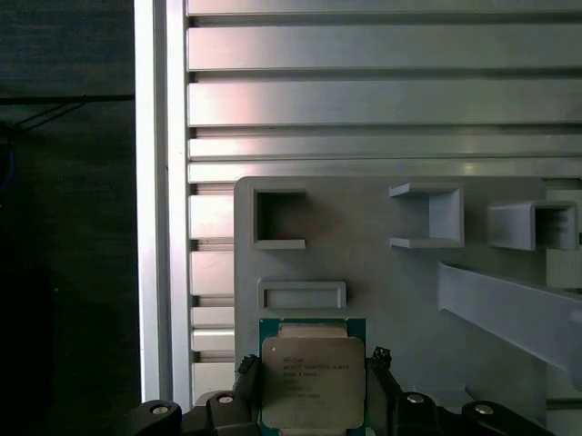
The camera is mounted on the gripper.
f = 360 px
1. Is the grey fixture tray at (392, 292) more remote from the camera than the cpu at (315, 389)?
Yes.
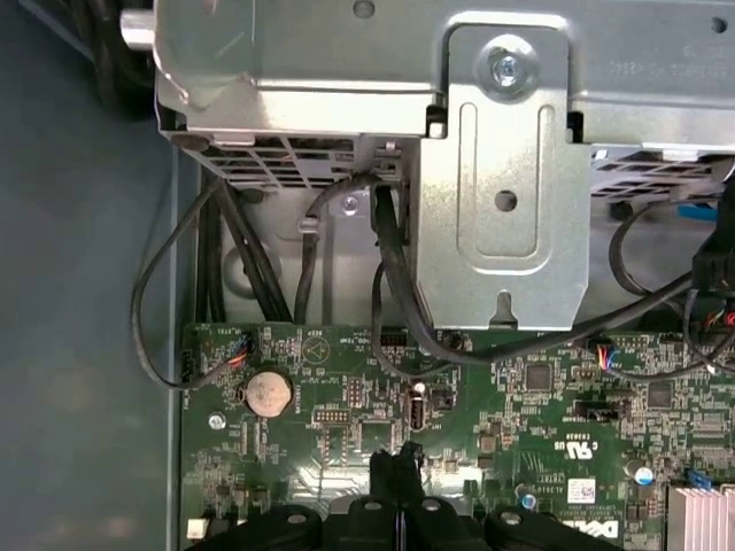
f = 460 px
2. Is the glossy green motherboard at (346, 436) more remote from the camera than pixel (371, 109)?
Yes.
